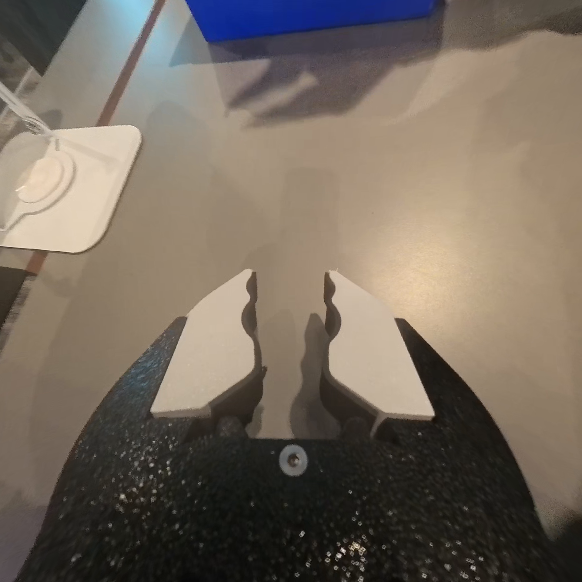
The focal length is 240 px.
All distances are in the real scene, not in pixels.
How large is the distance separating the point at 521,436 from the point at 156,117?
1.460 ft

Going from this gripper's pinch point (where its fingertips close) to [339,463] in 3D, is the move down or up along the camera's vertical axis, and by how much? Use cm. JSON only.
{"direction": "down", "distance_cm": 4.4}

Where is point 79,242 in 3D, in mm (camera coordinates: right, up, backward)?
(-220, 50, -255)

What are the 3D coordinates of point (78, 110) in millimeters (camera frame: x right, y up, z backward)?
(-289, 246, -332)

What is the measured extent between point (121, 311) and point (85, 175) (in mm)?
183

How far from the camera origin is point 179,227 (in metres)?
0.240

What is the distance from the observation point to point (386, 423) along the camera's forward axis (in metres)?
0.062

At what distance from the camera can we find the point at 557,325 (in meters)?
0.154

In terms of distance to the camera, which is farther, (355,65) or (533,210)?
(355,65)

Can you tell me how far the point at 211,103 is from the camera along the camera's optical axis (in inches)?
11.13

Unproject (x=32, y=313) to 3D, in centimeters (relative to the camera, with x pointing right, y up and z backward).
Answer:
(-25.9, -2.2, -24.5)

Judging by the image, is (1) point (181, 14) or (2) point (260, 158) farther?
(1) point (181, 14)

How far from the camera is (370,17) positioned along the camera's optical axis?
261 millimetres

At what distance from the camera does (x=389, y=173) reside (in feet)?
0.691

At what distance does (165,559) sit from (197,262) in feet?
0.684

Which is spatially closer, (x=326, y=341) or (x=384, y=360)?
(x=384, y=360)

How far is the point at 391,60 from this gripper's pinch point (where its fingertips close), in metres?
0.266

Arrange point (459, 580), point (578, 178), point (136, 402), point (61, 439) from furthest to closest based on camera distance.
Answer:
point (61, 439), point (578, 178), point (136, 402), point (459, 580)

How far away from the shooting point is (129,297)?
0.227 m

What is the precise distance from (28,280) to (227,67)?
33.0 cm

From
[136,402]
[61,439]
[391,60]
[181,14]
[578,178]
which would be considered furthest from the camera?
[181,14]

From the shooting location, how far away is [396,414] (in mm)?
62

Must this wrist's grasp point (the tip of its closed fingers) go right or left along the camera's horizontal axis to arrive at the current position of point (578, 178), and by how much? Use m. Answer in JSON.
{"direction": "right", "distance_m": 0.209}

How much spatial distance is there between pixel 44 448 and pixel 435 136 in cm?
42.0

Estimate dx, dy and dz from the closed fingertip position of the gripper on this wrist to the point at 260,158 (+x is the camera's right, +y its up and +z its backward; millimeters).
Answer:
(-31, 123, -100)

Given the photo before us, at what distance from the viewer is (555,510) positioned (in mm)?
131

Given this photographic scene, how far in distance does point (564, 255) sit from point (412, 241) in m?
0.095
